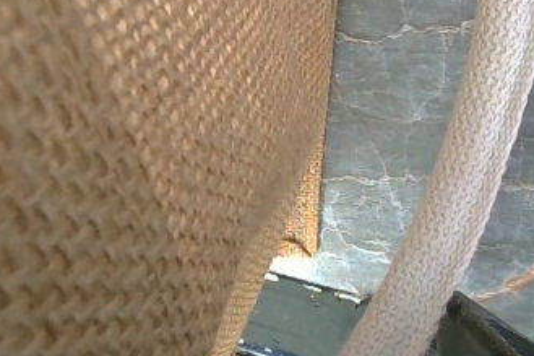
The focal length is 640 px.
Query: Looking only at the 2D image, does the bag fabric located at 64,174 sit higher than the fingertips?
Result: Yes.
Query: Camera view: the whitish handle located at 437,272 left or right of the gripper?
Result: Looks like right.
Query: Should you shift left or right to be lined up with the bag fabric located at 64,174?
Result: Left, as far as I can tell.
